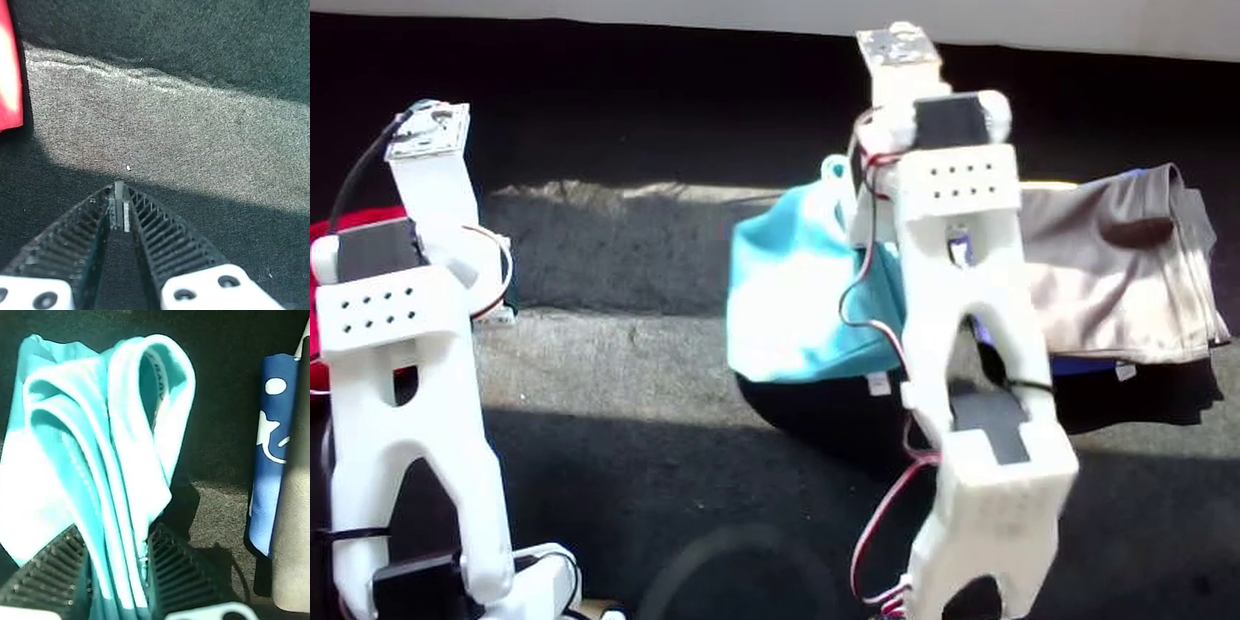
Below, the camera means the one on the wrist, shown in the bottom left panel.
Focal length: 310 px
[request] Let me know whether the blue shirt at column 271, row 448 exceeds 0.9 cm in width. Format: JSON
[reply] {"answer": true}
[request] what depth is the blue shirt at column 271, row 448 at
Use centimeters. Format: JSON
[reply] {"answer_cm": 19.6}
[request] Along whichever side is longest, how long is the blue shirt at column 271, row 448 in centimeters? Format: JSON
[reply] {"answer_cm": 12.6}
